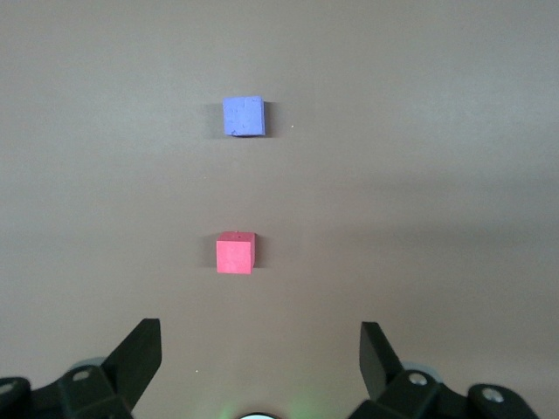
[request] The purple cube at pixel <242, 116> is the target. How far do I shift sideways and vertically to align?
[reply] 5.5 centimetres left, 18.4 centimetres up
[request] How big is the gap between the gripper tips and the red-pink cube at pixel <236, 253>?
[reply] 42.7 centimetres
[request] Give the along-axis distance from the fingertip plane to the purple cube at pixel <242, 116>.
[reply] 39.7 centimetres
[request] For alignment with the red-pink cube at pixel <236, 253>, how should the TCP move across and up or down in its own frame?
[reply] 7.0 centimetres left, 4.4 centimetres down
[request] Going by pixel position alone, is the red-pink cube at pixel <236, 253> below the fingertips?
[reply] no
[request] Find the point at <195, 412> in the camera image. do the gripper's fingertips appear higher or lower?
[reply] higher
